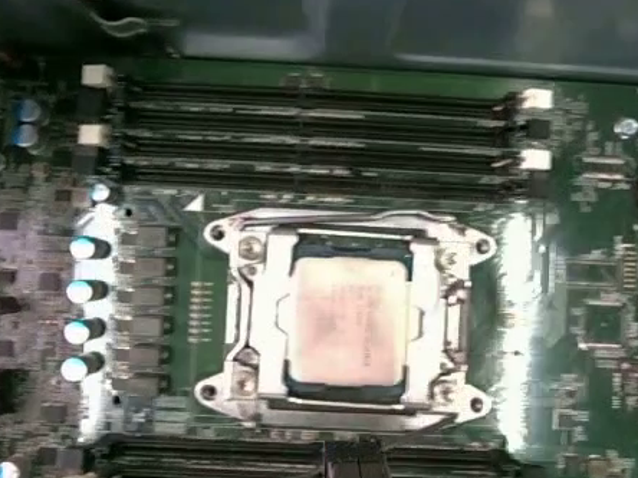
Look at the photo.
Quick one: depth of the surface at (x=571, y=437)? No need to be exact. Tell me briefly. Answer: 201 millimeters from the camera.
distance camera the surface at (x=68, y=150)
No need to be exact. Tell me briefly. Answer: 203 millimeters.
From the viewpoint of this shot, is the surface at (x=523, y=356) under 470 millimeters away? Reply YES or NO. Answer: YES
